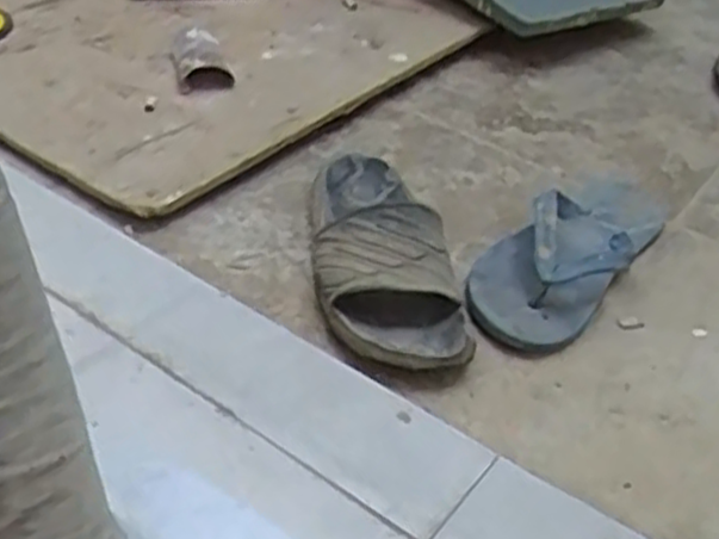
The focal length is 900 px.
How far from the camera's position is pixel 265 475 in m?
0.537

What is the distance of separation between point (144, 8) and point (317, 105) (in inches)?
11.66

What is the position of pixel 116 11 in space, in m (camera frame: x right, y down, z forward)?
(-0.288, -0.306, 1.075)

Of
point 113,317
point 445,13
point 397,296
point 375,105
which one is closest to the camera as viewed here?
point 113,317

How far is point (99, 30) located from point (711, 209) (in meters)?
0.695

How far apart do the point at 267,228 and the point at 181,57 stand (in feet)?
0.882

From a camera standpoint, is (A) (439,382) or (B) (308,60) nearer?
(A) (439,382)

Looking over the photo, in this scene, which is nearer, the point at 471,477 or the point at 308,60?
the point at 471,477

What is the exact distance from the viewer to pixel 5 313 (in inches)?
14.79

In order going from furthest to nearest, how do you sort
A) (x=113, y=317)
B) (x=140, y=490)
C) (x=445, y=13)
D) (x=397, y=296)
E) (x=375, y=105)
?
(x=445, y=13) > (x=375, y=105) > (x=397, y=296) > (x=113, y=317) > (x=140, y=490)

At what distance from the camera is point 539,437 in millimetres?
629

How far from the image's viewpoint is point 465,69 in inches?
41.76

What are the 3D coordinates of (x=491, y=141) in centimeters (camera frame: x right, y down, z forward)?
(14.0, -13.6, 94.9)

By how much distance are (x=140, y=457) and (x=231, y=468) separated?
54 millimetres

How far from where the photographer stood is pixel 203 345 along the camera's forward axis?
61.5 centimetres

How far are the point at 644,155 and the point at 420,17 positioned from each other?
0.352 m

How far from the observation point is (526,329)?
701 mm

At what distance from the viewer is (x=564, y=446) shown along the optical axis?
0.627m

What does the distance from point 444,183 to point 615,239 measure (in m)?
0.180

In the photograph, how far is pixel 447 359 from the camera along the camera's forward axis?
0.661 meters

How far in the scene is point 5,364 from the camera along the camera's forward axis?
0.374m

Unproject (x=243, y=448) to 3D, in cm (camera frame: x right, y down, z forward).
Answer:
(-7.0, 10.9, 55.0)

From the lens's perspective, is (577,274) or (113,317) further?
(577,274)
